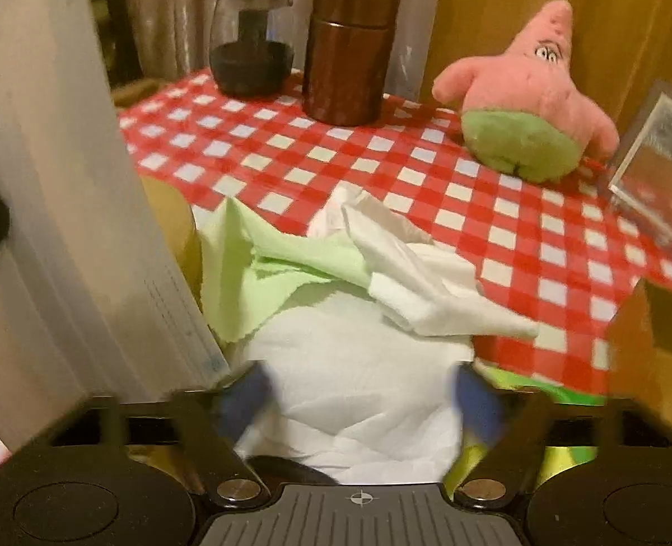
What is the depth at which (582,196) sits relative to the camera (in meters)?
0.455

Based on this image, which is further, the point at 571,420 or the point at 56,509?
the point at 571,420

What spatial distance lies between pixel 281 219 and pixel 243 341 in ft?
0.722

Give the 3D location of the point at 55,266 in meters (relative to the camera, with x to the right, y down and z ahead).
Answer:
(-0.089, -0.002, 0.112)

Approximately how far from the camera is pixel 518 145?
43.0cm

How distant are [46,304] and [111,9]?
7.930 ft

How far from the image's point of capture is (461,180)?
452mm

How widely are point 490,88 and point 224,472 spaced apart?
0.478 metres

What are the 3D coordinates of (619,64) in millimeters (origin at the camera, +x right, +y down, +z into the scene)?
(391, -293, 431)

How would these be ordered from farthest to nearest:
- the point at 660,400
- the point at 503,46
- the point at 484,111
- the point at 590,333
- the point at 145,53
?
the point at 145,53
the point at 503,46
the point at 484,111
the point at 590,333
the point at 660,400

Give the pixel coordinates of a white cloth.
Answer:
(362,386)

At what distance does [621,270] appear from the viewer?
1.197 feet

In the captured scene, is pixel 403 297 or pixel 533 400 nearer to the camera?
pixel 533 400

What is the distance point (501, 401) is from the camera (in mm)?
95

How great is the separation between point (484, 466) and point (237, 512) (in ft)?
0.129

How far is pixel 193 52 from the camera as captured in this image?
67.59 inches

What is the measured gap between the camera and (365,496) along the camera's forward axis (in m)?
0.054

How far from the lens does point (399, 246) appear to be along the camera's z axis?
0.637ft
